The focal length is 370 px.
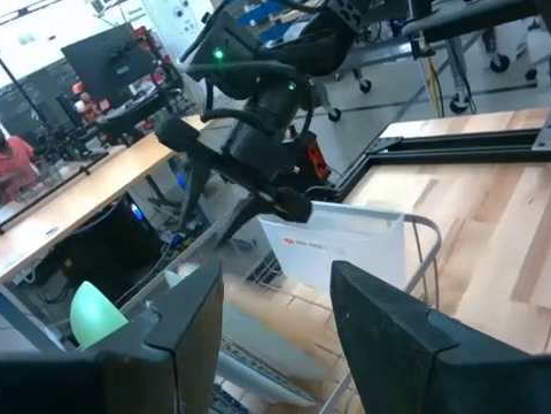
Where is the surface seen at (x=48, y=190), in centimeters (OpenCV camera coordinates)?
(-147.5, -10.8, 229.1)

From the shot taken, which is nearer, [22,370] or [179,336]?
[22,370]

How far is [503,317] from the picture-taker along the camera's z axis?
42.3 cm

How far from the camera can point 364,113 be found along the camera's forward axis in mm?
3342

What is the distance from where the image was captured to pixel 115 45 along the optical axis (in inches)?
109.53

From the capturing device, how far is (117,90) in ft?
9.257

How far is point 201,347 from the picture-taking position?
73 mm

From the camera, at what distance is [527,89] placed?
2.574 m

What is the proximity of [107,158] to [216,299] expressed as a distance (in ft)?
8.717

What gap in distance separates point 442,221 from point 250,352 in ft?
1.291

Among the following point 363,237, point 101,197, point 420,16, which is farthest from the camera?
point 101,197

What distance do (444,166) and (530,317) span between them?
352 mm

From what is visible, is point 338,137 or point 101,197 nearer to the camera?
point 101,197

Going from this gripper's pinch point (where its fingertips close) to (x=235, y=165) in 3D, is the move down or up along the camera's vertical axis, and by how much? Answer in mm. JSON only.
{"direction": "up", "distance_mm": 63}

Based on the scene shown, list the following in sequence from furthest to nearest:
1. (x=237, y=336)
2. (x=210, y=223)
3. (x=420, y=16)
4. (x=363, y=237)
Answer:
(x=210, y=223) > (x=420, y=16) > (x=363, y=237) > (x=237, y=336)

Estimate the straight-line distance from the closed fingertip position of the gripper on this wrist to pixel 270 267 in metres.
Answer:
0.543

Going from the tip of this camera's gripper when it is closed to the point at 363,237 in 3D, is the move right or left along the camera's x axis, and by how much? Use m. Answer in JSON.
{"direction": "right", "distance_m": 0.092}

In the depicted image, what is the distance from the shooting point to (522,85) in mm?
2636

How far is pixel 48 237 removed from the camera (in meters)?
1.581

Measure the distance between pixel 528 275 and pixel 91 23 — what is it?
401.1cm

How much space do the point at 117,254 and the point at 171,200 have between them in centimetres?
86.8

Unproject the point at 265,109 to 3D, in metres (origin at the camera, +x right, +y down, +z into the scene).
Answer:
(-0.011, -0.102, 0.391)

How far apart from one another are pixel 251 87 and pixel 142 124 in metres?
2.778

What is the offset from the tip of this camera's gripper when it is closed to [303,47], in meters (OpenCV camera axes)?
(0.027, -0.181, 0.270)

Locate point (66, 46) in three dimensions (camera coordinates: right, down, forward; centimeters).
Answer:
(-151.0, -115.5, 254.9)

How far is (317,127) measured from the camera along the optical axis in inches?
139.93
